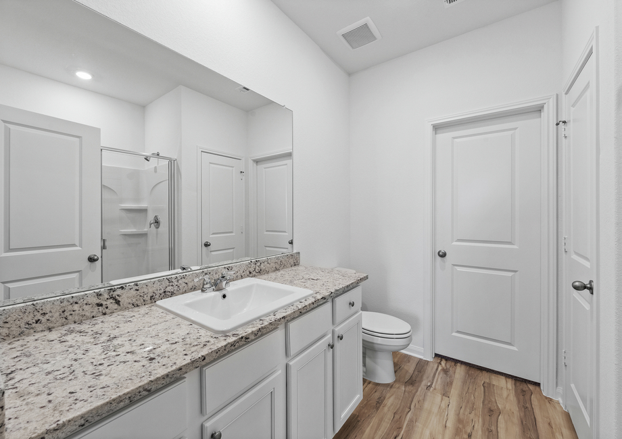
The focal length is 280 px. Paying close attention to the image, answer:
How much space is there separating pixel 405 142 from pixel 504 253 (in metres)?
1.17

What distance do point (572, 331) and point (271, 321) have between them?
1778 millimetres

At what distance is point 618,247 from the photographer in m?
0.97

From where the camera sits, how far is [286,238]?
6.40 feet

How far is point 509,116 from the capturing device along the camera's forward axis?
203 centimetres

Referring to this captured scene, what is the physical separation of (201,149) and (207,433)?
1.20m

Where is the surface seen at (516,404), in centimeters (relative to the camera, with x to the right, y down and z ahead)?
(131, 118, 176)

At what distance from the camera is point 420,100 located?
2332 millimetres

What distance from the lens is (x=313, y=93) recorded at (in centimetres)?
223

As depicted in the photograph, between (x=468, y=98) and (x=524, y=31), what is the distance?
1.67 ft

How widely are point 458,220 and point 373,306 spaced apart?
42.4 inches

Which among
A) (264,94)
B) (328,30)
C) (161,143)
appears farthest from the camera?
(328,30)

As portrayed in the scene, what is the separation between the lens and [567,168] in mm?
1686

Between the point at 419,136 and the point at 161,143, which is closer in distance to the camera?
the point at 161,143

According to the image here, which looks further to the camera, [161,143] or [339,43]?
[339,43]

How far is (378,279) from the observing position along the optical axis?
2.58m

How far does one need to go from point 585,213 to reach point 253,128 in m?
1.81

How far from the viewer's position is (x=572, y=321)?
1.57m

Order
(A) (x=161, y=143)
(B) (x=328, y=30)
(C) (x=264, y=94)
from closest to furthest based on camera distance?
1. (A) (x=161, y=143)
2. (C) (x=264, y=94)
3. (B) (x=328, y=30)

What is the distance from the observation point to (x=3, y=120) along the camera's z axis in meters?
0.85

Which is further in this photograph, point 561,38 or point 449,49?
point 449,49

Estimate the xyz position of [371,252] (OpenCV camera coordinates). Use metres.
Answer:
(0.58, 0.31, 2.62)

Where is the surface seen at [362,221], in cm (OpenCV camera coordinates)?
(50, 2, 267)
